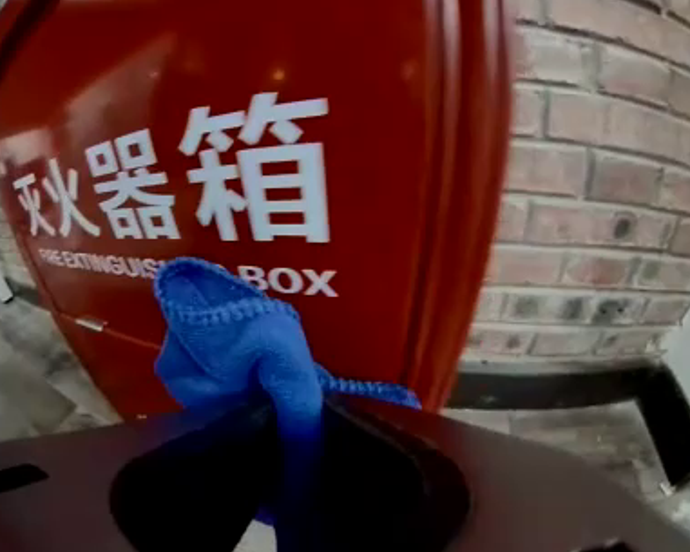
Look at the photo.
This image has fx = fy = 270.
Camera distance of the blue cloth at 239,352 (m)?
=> Approximately 0.09 m.
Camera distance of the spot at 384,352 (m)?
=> Approximately 0.10 m.
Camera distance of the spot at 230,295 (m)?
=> Approximately 0.10 m.
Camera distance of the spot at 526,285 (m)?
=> Approximately 0.34 m.
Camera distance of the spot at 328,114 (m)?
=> Approximately 0.06 m.
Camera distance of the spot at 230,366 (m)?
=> Approximately 0.09 m.
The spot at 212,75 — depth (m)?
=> Approximately 0.06 m.
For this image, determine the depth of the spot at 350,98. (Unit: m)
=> Approximately 0.06 m.
